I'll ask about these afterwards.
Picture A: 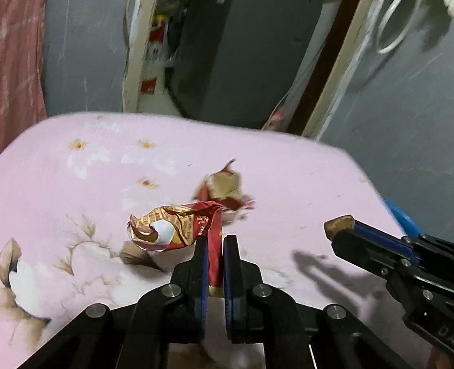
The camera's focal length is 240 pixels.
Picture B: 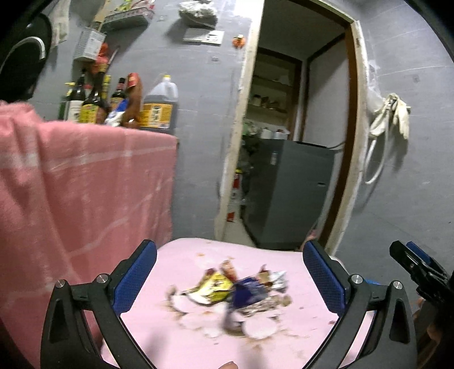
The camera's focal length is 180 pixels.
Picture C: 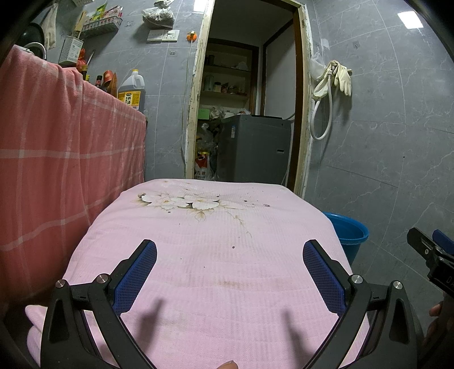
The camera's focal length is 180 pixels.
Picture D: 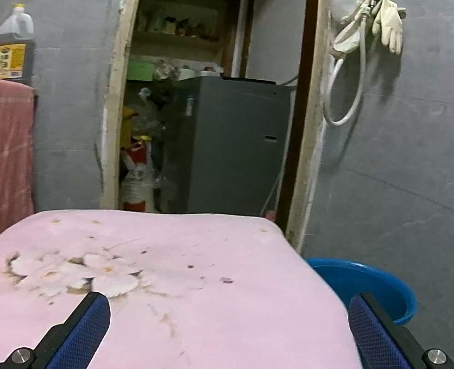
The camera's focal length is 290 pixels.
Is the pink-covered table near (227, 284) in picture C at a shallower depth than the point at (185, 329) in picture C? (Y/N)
N
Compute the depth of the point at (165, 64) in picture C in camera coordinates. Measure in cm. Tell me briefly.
It's roughly 68 centimetres from the lens.
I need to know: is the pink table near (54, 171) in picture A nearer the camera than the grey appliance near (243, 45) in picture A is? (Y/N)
Y
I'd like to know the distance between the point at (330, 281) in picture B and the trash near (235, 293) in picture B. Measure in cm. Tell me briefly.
That's roughly 12 centimetres.
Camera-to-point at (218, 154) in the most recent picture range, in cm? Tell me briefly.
Roughly 129 centimetres.
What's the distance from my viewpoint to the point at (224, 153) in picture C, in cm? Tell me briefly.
Approximately 153 centimetres.
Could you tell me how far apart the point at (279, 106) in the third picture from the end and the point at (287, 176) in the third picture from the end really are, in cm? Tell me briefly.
They're about 124 centimetres apart.
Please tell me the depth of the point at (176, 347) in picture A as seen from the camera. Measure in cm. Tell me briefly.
The depth is 10 centimetres.
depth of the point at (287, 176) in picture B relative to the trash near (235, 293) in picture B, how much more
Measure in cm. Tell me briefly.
by 96 centimetres
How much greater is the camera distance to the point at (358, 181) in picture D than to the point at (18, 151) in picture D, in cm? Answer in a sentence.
The point at (358, 181) in picture D sits 46 centimetres further back.
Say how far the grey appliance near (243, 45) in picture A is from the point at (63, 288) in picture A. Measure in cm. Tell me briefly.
I get 106 centimetres.
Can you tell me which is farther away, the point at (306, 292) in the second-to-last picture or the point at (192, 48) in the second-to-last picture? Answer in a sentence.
The farther one is the point at (192, 48) in the second-to-last picture.
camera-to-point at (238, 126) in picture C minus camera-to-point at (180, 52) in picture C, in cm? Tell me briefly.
By about 55 centimetres.
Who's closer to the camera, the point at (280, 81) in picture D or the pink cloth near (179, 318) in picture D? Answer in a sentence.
Pretty sure it's the pink cloth near (179, 318) in picture D.
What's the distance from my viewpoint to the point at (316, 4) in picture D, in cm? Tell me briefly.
That's 94 centimetres.
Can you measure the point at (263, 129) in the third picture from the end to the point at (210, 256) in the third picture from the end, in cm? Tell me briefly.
Estimated: 180 centimetres.
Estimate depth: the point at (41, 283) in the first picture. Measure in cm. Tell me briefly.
Depth: 10 centimetres.
